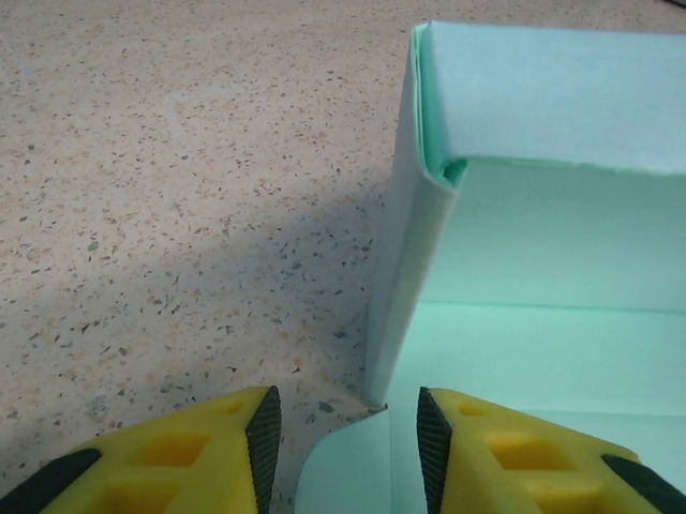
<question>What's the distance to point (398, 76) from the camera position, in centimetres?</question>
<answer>25.9 cm</answer>
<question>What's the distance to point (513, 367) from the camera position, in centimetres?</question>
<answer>13.9 cm</answer>
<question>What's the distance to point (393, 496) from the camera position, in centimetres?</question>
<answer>11.7 cm</answer>
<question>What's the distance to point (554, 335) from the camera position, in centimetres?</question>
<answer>14.5 cm</answer>
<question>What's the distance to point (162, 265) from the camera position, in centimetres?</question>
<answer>16.7 cm</answer>
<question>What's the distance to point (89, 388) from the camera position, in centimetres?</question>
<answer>13.6 cm</answer>
